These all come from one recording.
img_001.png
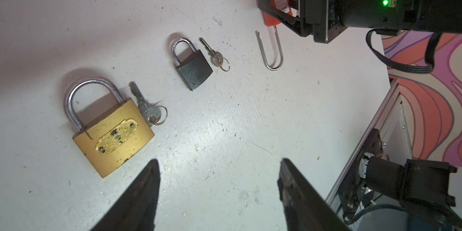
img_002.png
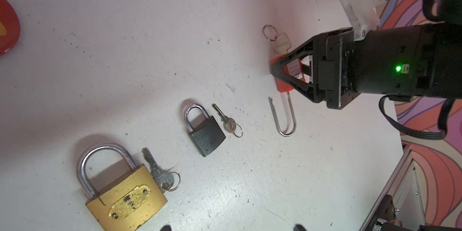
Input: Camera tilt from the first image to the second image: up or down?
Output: up
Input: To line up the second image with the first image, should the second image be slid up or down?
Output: up
